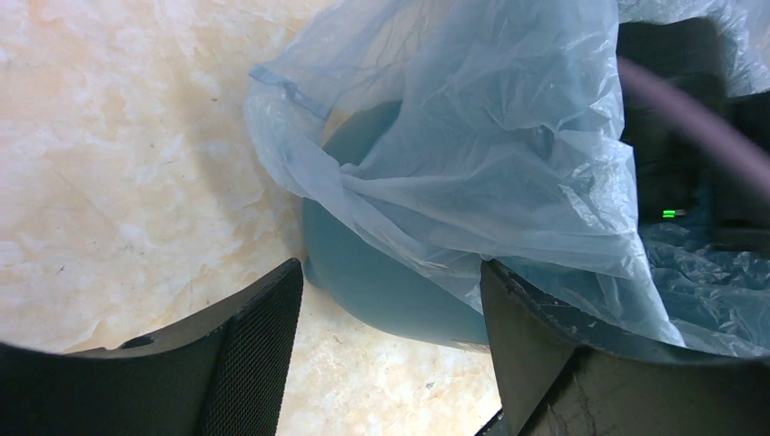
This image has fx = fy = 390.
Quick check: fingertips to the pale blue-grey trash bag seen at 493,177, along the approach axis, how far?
1.5 cm
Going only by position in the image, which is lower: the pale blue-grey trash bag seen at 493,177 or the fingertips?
the fingertips
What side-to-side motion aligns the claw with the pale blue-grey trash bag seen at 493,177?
right by 3.5 cm
